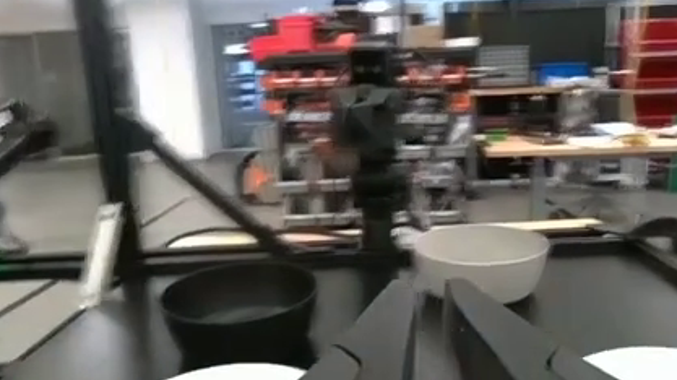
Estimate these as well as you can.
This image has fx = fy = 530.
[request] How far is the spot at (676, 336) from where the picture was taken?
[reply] 48.0 cm
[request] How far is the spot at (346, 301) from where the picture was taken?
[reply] 62.2 cm
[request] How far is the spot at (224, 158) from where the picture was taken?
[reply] 513.9 cm
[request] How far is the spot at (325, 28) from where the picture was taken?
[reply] 253.9 cm
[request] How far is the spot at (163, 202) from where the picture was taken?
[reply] 392.0 cm
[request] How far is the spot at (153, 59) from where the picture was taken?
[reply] 504.1 cm
